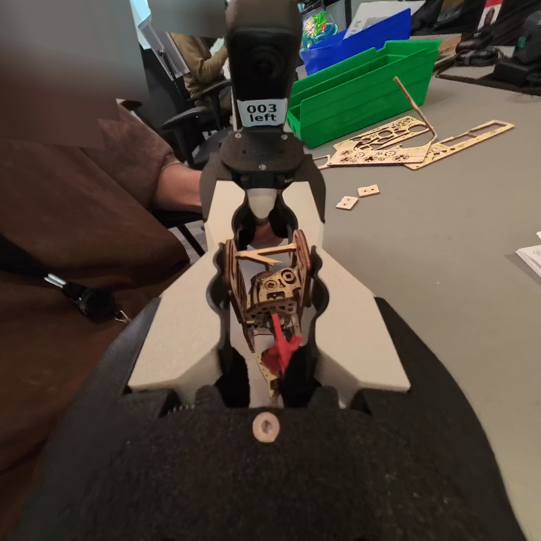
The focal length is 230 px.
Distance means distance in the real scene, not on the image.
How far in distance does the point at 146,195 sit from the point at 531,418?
46.0 centimetres

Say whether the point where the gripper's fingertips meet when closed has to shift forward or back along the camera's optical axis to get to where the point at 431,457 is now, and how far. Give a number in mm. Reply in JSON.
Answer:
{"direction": "back", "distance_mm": 104}

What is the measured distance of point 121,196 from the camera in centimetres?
28.5

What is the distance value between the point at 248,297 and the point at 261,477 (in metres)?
0.133

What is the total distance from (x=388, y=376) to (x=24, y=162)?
319mm

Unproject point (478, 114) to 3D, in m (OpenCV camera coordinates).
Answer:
(0.379, -0.284, 0.414)

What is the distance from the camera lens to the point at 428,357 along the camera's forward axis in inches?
2.69

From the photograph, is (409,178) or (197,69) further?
(197,69)

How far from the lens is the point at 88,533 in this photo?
0.037 meters

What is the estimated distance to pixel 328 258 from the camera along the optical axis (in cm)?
11.7

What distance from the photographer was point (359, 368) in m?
0.065

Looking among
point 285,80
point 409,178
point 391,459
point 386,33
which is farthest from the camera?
point 386,33

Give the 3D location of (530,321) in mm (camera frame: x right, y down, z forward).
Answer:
(216, 42, 188)

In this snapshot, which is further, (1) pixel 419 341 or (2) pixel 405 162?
(2) pixel 405 162

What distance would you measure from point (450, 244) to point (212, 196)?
0.871 ft

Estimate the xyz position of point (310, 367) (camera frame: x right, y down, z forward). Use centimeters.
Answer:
(1.3, 3.2, 7.5)

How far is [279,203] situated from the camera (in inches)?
7.19

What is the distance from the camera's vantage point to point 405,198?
331mm

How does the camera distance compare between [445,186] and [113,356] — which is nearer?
[113,356]

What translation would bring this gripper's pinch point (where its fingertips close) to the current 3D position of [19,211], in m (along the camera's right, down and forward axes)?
(-0.215, -0.036, 0.043)

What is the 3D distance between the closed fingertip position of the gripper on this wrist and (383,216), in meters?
0.242

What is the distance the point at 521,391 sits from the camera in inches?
6.42

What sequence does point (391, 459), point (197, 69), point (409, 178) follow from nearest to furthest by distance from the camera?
point (391, 459), point (409, 178), point (197, 69)

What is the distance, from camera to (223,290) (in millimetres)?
110

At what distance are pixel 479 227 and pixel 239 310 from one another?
0.964ft

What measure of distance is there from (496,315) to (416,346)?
0.199 meters

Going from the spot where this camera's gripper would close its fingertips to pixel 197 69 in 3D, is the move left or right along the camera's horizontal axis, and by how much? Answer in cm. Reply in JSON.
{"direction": "left", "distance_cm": 51.0}
